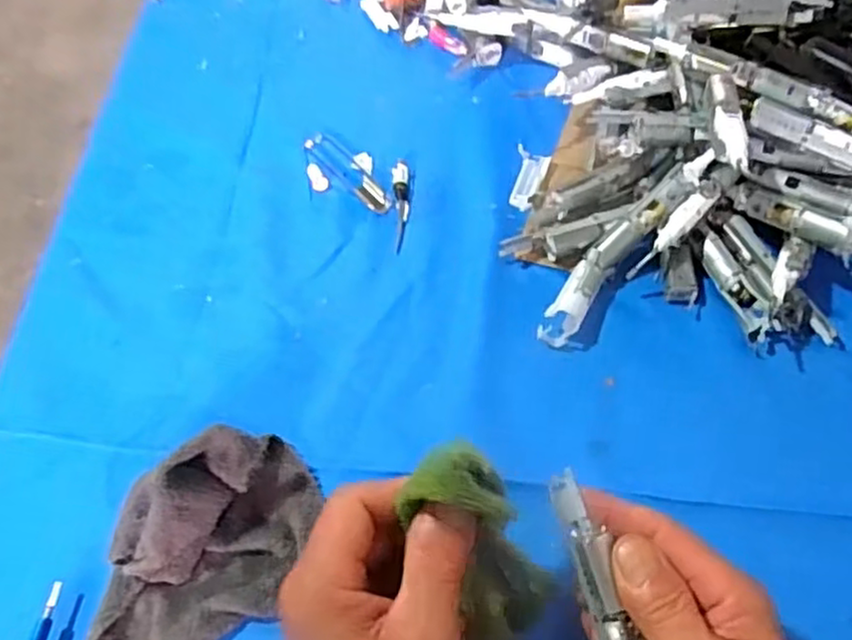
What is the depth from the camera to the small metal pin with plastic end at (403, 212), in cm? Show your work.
Edges: (400, 161), (400, 253)
True size across the line of sight: about 6.3 cm
Apparent size = 253 - 161 = 92 px
Focal length: about 700 px
Distance from the camera = focal length * true size / apparent size = 700 * 6.3 / 92 = 47.9 cm
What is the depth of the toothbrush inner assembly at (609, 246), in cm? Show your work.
Edges: (683, 165), (543, 342)
True size across the line of sight: about 13.9 cm
Apparent size = sqrt((683 - 543)^2 + (342 - 165)^2) = 226 px
Distance from the camera = focal length * true size / apparent size = 700 * 13.9 / 226 = 43.1 cm
